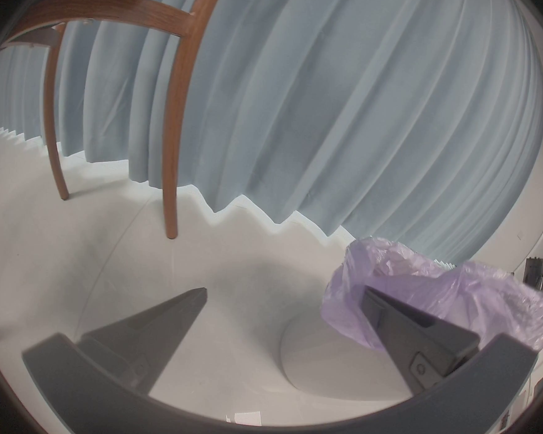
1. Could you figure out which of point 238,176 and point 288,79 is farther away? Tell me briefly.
Point 238,176, I'd say.
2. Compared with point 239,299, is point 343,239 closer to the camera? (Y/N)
N
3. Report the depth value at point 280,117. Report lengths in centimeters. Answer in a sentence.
That's 37.6 cm.
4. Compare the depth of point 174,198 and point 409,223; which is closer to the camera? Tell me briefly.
point 174,198
